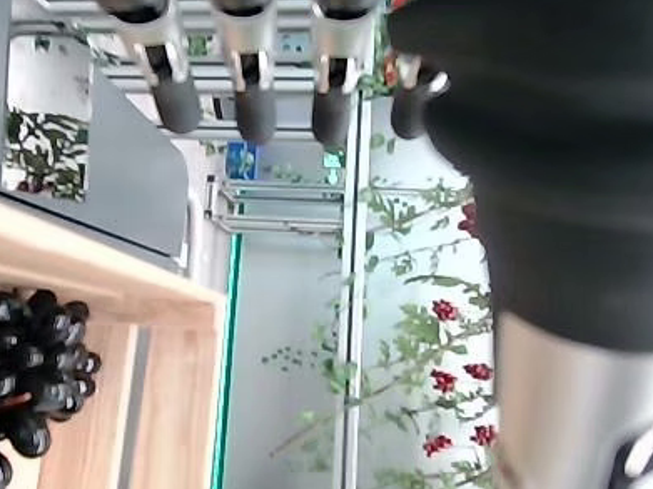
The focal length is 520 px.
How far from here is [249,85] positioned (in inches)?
6.47

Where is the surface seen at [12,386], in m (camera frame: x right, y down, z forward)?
(-0.152, 0.069, 0.246)

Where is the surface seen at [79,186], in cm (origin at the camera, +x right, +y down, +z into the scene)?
(-19.6, -4.5, 41.7)

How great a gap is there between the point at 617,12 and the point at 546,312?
1.33 inches

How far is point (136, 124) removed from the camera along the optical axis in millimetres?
522

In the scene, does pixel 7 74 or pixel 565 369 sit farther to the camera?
pixel 7 74

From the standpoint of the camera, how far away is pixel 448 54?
0.064 meters

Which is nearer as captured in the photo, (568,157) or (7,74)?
(568,157)

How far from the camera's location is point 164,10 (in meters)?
0.122

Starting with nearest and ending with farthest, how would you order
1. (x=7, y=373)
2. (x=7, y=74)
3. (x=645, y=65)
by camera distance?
(x=645, y=65)
(x=7, y=373)
(x=7, y=74)

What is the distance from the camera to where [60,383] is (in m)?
0.268

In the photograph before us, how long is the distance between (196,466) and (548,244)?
319 millimetres

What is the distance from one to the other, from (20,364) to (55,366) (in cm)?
1.8

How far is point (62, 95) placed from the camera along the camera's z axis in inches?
15.82

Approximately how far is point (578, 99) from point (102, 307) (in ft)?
1.138

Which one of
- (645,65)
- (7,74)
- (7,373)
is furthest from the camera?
(7,74)

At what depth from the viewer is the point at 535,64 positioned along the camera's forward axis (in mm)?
56

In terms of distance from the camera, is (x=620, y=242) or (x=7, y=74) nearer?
(x=620, y=242)

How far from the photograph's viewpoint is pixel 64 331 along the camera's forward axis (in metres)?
0.279

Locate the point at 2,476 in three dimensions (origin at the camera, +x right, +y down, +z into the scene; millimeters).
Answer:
(-164, 117, 253)

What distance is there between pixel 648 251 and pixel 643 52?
20mm

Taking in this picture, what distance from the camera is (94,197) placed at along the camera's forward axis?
436 mm

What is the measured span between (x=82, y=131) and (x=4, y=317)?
0.687ft
